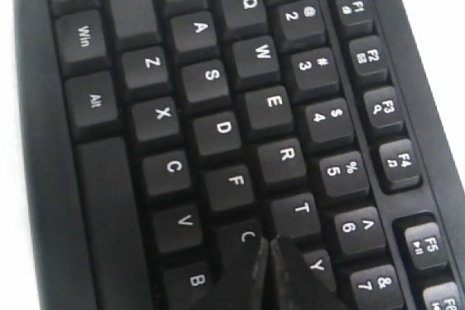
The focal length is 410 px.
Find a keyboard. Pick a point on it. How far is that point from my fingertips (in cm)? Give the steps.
Where the fingertips would meet: at (269, 288), depth ≈ 12.0 cm
Keyboard: at (199, 123), depth ≈ 13.6 cm
Ahead = object depth − fingertip depth = 13.6 − 12.0 = 1.6 cm
Right of the fingertips ≈ -2.3 cm
Down from the fingertips ≈ -5.1 cm
Total distance = √(ahead² + right² + down²) = √(1.6² + (-2.3)² + (-5.1)²) = 5.8 cm
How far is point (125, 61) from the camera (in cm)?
14.0
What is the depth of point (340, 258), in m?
0.13
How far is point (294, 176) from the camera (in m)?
0.13
